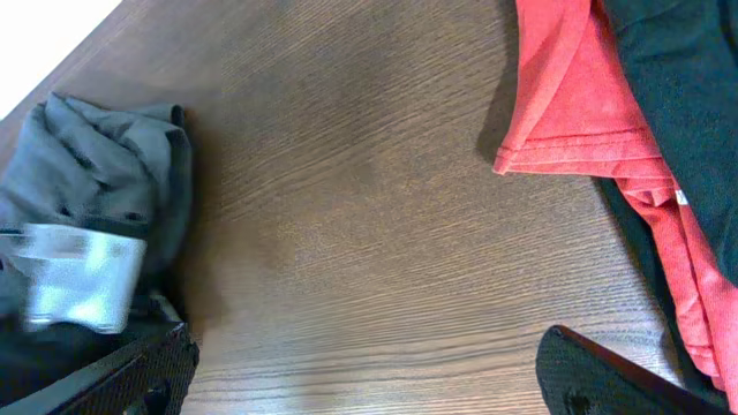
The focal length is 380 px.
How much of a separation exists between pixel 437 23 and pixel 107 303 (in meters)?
0.29

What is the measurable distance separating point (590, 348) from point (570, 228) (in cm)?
17.1

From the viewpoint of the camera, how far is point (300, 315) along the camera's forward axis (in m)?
0.32

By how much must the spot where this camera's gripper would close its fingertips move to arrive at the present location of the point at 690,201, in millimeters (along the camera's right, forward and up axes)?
(154, 81, 37)

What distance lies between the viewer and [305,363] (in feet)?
1.06

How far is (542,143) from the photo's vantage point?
0.731ft

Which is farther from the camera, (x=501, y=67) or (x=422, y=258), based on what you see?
(x=422, y=258)

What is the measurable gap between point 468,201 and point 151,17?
1.155 ft

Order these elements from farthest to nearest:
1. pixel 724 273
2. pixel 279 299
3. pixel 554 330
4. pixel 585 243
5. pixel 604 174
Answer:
1. pixel 279 299
2. pixel 585 243
3. pixel 604 174
4. pixel 724 273
5. pixel 554 330

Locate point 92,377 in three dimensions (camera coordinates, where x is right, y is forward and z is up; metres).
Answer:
(-0.047, 0.064, -0.029)

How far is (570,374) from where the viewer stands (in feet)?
0.27

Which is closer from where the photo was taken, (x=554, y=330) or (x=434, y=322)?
(x=554, y=330)

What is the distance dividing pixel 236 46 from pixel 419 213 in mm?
215

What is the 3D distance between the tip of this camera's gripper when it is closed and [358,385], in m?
0.24

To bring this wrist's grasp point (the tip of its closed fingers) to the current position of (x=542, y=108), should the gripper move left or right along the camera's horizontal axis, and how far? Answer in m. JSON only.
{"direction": "right", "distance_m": 0.101}

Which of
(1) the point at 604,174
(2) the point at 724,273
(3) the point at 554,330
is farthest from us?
(1) the point at 604,174

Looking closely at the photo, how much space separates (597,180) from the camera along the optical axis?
22.0 cm

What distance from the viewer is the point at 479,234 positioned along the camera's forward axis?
252 mm

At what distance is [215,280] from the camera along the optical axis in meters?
0.36

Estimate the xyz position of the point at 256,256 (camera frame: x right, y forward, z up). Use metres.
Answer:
(-0.098, 0.336, -0.045)

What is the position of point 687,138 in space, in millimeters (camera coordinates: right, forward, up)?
(149, 171, 31)

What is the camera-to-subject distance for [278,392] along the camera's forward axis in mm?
340

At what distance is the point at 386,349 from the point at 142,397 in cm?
23.4

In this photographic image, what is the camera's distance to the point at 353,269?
295mm

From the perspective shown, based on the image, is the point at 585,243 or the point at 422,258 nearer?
the point at 585,243

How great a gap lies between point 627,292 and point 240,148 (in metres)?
0.31

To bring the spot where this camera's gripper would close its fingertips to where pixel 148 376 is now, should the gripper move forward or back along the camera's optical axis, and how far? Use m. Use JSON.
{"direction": "back", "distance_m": 0.019}
